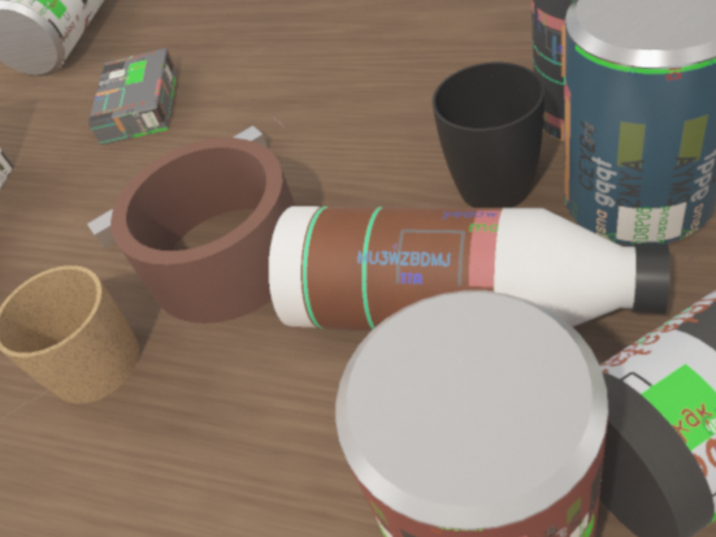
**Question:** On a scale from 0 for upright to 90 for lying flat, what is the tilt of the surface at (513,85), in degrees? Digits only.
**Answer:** 2

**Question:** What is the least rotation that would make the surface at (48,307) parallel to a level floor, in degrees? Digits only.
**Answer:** 87

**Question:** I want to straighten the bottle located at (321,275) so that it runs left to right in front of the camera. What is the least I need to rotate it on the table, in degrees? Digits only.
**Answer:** 13

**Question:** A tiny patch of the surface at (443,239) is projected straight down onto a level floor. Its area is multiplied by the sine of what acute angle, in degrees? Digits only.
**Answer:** 78

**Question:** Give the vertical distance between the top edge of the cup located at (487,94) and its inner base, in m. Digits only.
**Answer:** 0.058

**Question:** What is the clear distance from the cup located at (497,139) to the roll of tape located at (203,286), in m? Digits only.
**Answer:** 0.082

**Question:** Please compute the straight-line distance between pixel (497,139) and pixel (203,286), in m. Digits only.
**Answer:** 0.159

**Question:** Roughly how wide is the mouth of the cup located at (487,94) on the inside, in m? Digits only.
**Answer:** 0.052

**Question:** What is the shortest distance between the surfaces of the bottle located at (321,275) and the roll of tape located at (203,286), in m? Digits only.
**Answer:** 0.011

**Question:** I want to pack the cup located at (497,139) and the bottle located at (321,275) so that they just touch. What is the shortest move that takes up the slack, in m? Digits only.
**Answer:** 0.032

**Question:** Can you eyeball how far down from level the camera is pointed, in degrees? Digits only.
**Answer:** 47

